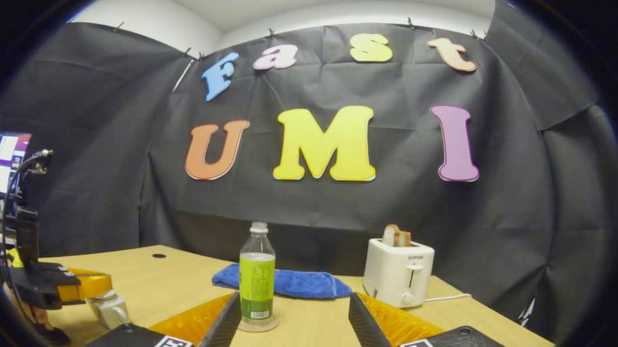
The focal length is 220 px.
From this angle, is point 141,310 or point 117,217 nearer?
point 141,310

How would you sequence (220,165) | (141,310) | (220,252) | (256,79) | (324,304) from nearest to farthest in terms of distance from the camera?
(141,310)
(324,304)
(220,252)
(220,165)
(256,79)

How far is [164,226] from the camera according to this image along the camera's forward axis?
874mm

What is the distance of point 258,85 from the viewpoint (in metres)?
0.973

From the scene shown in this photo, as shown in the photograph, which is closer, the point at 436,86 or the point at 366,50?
the point at 436,86

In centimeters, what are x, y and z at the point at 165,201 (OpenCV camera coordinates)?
(-71.1, 13.6, 89.8)

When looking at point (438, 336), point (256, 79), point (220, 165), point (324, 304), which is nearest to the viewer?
point (438, 336)

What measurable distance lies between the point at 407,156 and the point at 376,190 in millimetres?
165

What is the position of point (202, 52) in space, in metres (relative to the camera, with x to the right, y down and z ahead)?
(-0.861, -1.208, 1.390)

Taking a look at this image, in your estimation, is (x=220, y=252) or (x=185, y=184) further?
(x=185, y=184)

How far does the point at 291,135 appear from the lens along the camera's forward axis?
812 mm

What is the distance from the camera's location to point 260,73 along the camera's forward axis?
1007mm

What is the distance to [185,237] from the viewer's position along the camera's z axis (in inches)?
32.05

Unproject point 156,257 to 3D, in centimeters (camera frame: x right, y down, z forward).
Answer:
(-57.8, 33.9, 60.6)

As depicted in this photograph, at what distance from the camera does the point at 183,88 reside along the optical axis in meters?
1.200

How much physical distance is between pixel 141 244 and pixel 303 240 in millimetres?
954

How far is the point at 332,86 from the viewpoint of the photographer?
84.8 centimetres

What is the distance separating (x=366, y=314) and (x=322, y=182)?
0.623 meters

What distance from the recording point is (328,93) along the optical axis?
837 mm

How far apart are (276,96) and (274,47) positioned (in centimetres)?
49.1

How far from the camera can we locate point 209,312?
0.092m

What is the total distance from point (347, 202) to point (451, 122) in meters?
0.488

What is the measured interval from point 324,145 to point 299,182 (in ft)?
0.564
